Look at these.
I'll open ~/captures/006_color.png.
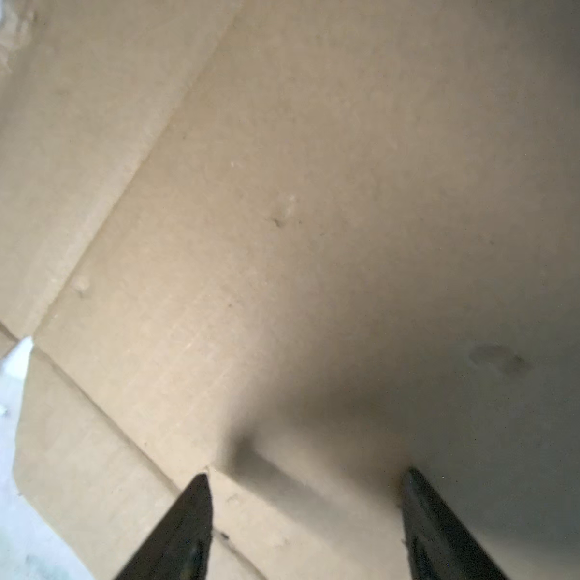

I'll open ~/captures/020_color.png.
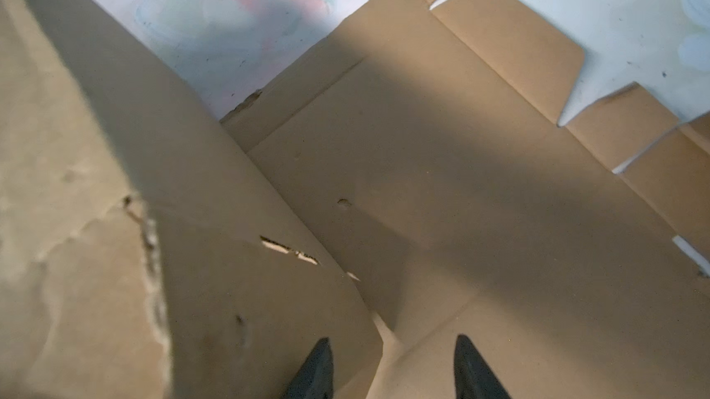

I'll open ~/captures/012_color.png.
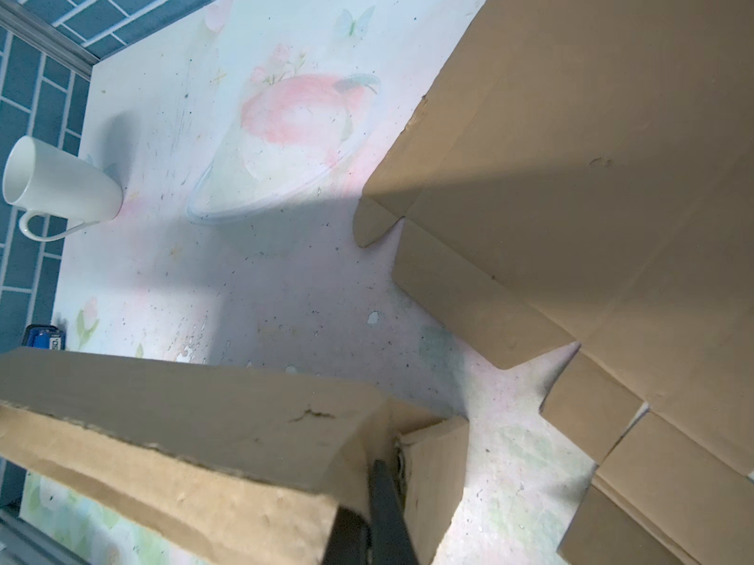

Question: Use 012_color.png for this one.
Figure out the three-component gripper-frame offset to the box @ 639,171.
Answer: 18.8 cm right, 6.1 cm up and 16.4 cm forward in the gripper frame.

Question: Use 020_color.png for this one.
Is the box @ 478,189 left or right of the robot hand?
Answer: Looks like right.

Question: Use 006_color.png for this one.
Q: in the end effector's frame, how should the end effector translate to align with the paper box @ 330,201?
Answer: Move 0.9 cm right and 7.1 cm up.

